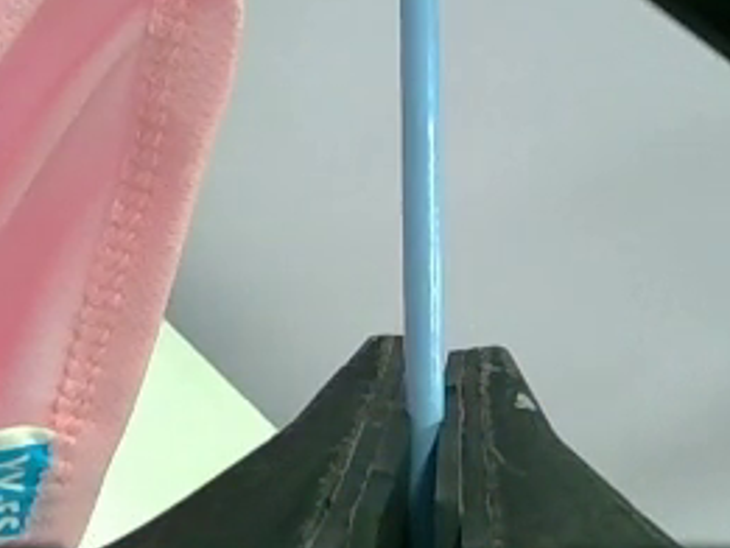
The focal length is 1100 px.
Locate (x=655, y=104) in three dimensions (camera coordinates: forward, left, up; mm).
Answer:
(733, -200, 116)

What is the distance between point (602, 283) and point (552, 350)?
2.43 inches

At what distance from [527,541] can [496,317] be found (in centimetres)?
71.5

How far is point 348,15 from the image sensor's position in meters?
0.769

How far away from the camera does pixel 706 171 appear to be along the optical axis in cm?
73.3

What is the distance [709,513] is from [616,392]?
0.370ft

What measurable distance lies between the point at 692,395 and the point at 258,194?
1.134ft

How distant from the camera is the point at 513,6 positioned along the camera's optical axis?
742 millimetres

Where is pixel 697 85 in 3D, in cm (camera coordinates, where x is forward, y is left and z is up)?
(72.3, -22.7, 12.9)

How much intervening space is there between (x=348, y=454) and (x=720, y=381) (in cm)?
71.1

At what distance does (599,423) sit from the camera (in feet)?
2.585

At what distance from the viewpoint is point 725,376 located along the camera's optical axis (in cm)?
76.0

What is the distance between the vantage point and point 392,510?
9.5 cm

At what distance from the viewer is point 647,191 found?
2.446ft

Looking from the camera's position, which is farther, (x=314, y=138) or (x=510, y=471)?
(x=314, y=138)

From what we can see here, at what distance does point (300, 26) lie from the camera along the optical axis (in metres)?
0.779

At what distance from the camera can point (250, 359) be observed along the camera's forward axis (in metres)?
0.838

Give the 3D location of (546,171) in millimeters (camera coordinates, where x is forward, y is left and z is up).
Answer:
(759, -128, 72)

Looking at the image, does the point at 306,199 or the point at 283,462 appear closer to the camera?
the point at 283,462

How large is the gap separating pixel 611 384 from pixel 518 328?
0.078m

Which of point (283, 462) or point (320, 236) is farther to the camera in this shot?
point (320, 236)
